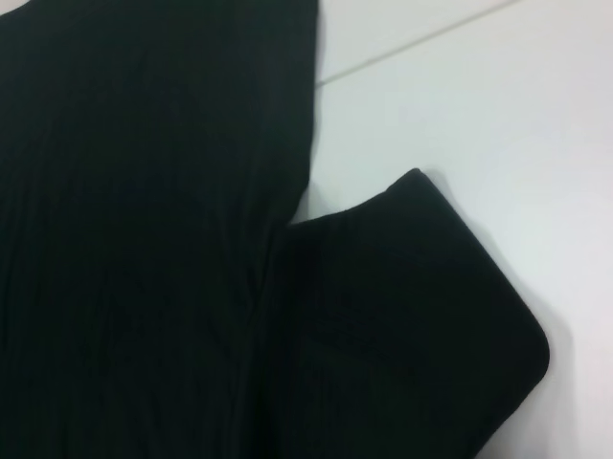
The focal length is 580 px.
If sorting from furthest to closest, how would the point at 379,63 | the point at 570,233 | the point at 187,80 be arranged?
the point at 187,80, the point at 379,63, the point at 570,233

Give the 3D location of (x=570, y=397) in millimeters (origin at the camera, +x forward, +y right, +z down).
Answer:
(213, 94, 60)

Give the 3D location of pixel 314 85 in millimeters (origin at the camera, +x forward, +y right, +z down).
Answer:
(357, 1, -90)

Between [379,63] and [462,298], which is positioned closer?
[462,298]

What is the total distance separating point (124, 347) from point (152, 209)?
0.303ft

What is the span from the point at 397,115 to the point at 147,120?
0.20m

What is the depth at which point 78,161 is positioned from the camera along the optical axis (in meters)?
0.45

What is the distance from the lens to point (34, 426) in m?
0.34

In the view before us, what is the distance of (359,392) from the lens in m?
0.25

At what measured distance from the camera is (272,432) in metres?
0.27

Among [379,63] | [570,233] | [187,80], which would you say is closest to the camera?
[570,233]

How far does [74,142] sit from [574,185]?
0.38 meters

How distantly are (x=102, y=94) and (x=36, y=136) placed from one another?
75 mm

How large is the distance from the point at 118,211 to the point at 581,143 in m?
0.29

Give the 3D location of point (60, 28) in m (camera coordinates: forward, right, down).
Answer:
(0.583, -0.250, -0.203)

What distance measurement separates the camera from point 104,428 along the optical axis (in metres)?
0.31

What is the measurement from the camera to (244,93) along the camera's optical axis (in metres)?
0.39

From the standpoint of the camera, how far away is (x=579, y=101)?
0.867 feet

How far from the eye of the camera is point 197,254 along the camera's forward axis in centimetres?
33.6

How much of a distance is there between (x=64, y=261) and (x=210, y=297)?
0.14 meters

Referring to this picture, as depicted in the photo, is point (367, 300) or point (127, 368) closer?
point (367, 300)

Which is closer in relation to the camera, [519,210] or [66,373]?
[519,210]

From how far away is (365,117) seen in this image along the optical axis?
1.065 feet
